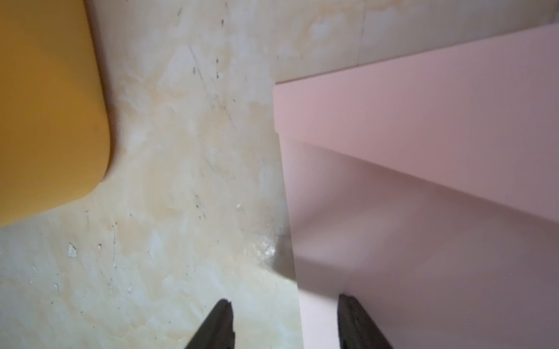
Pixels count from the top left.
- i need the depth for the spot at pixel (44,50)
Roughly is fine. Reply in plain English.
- The depth is 0.10 m.
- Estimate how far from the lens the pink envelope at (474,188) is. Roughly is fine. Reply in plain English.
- Roughly 0.07 m from the viewpoint.
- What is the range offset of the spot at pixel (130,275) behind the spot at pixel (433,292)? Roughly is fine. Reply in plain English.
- By about 0.08 m.
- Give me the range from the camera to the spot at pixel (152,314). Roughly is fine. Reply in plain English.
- 0.16 m.
